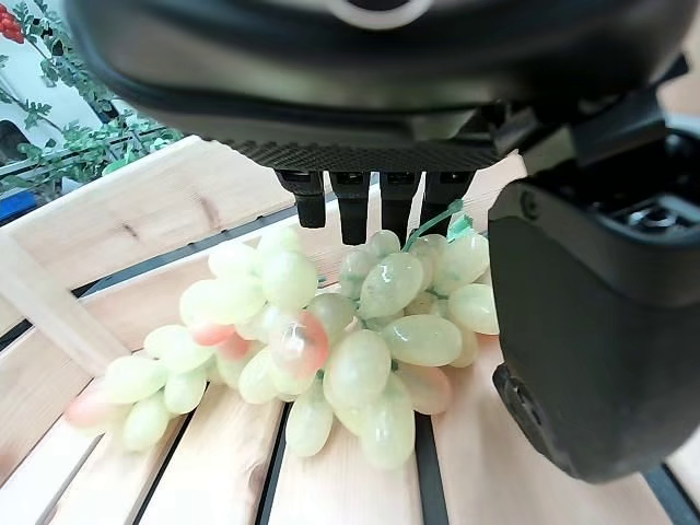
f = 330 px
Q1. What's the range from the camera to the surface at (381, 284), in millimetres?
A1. 125 millimetres

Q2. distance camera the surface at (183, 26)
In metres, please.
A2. 0.041 metres

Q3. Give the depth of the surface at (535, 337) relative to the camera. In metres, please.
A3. 0.066 metres

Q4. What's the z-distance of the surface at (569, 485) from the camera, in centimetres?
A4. 10.0 centimetres

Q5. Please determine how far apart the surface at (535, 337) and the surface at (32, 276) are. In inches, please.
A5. 13.0 inches

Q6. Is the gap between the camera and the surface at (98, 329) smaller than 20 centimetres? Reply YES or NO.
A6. NO

